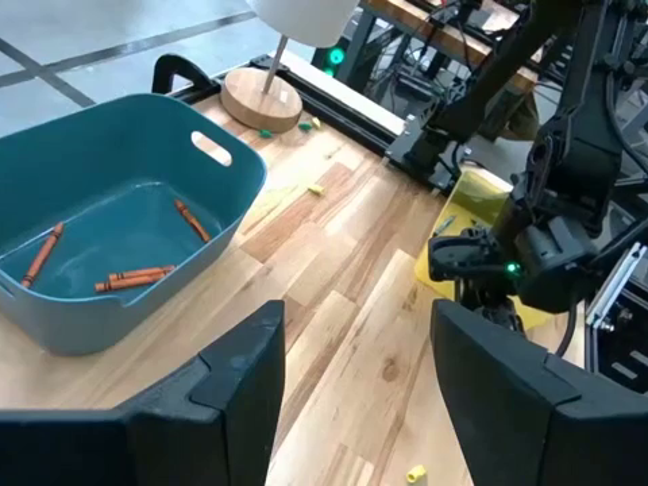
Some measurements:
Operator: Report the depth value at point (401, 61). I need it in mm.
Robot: About 2725 millimeters from the camera.
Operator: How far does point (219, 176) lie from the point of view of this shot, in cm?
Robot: Roughly 54.2 centimeters from the viewpoint.
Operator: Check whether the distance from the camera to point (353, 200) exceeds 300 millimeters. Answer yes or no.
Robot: yes
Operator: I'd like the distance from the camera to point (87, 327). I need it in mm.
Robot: 348 millimeters.
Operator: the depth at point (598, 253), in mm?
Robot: Somewhere near 390 millimeters.
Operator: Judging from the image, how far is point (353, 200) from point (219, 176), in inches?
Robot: About 9.4 inches, straight-line.
